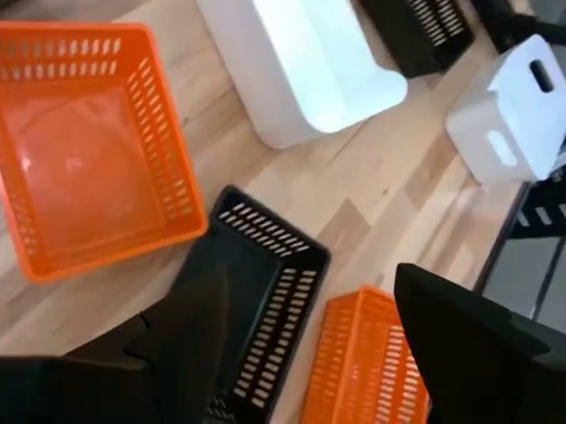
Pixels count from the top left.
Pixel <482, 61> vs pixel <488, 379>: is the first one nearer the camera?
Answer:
No
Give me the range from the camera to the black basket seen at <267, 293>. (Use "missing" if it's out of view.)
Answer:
About 35.2 cm
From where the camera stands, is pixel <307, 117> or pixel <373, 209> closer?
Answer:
Pixel <307, 117>
